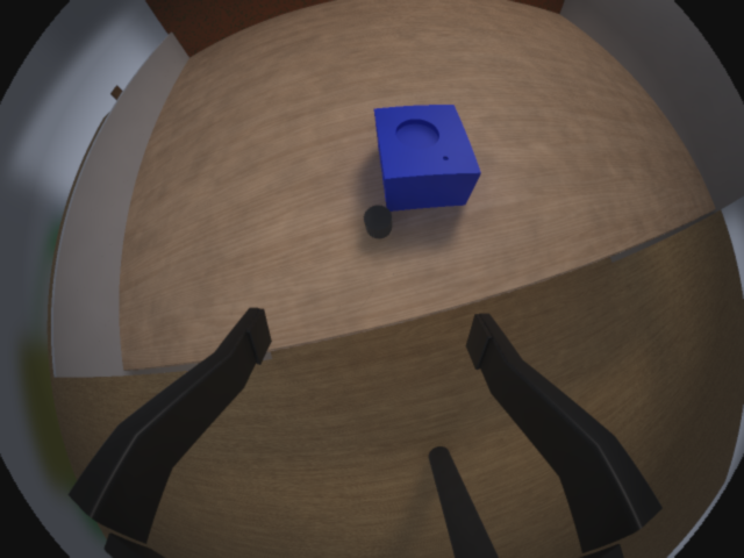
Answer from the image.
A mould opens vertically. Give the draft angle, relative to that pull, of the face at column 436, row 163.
About 89 degrees
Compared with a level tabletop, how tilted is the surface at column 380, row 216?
About 0 degrees
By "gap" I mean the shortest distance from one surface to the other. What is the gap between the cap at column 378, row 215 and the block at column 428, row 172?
About 0.3 in
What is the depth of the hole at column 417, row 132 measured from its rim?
About 0.4 in
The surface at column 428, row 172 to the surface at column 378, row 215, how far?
About 3.1 in
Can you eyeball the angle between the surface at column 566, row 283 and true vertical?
About 90 degrees
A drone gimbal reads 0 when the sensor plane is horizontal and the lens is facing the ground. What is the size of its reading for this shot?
About 13 degrees
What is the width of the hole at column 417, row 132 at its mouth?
About 2.0 in
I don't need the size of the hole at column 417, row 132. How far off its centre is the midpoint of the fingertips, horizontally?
About 8.9 in
